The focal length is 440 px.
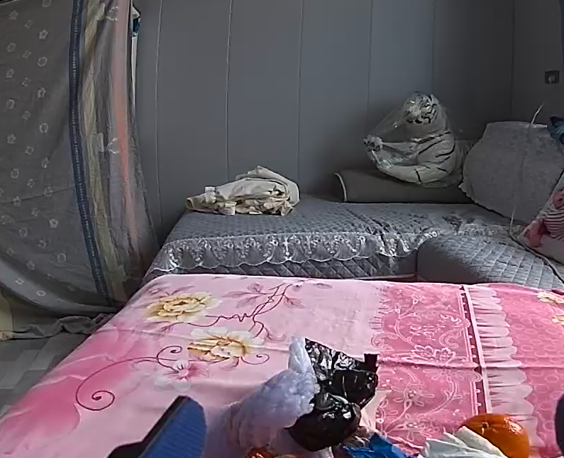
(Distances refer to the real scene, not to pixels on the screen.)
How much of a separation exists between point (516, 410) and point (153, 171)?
231.0 centimetres

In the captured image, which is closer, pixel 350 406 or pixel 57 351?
pixel 350 406

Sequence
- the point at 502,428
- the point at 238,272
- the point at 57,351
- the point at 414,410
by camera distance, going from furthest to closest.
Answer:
the point at 57,351, the point at 238,272, the point at 414,410, the point at 502,428

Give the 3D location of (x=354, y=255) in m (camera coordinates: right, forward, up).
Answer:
(0.258, 1.542, -0.095)

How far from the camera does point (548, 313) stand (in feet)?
1.72

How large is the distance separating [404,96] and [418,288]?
203.6 cm

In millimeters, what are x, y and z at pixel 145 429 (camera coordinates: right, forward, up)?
(-141, 379, -186)

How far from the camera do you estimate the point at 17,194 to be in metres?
1.81

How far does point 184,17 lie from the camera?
2.22 metres

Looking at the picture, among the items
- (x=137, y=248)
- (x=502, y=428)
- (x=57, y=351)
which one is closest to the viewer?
(x=502, y=428)

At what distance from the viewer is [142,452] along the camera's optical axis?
0.09 m

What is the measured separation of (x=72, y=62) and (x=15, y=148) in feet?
1.54

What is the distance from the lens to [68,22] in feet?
5.53

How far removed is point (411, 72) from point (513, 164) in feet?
2.84

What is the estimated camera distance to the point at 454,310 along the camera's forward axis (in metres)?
0.57

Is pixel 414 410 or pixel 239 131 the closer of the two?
pixel 414 410

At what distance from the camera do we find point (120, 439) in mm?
362

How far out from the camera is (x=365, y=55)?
7.725ft

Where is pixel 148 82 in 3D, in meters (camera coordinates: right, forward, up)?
(-0.775, 2.284, 0.818)

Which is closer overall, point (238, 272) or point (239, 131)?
point (238, 272)

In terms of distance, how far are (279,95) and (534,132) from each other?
4.488 feet

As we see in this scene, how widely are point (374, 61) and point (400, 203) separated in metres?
0.87

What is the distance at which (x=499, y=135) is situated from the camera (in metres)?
2.12
